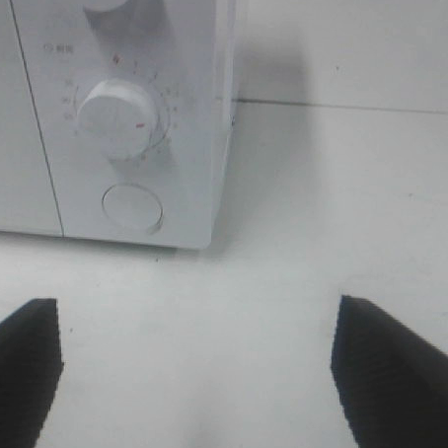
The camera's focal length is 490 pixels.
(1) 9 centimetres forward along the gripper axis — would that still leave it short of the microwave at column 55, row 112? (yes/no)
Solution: yes
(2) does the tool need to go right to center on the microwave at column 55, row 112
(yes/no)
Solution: no
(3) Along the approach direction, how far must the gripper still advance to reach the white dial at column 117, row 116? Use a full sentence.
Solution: The axial distance from the jaws to the white dial at column 117, row 116 is 13.2 centimetres.
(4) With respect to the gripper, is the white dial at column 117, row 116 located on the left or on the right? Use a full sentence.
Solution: Relative to the gripper, the white dial at column 117, row 116 is on the left.
